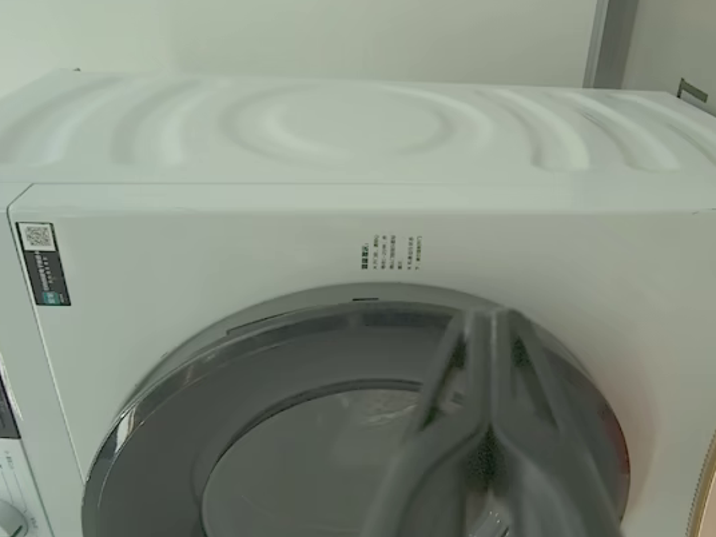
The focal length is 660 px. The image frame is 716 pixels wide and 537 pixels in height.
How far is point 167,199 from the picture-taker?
42.2 cm

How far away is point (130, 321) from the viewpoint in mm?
451

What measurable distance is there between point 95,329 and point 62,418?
0.077m

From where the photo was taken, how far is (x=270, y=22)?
0.892 meters

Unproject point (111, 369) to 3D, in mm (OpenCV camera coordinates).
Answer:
(-161, 67, 467)

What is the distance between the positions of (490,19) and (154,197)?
0.629 metres

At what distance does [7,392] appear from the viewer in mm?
473

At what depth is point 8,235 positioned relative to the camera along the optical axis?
0.421 metres

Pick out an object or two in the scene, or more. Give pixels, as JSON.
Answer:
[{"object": "machine", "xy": [360, 138]}]

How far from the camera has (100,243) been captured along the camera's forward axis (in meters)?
0.422

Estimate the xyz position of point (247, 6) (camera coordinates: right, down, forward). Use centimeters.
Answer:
(-14.0, -33.9, 88.2)

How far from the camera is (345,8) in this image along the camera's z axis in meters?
0.882

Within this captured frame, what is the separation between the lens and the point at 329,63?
91.7cm
